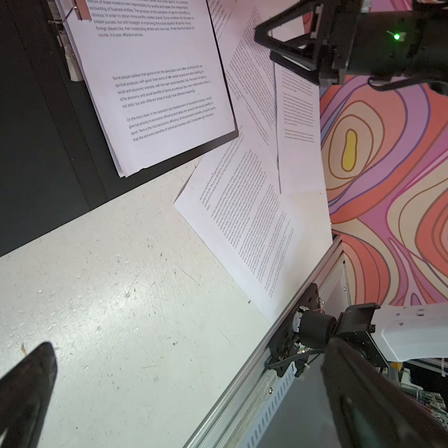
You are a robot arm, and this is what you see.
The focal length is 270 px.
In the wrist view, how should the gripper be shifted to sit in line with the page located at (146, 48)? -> 41mm to the left / 100mm up.
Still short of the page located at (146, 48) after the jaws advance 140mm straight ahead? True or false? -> True.
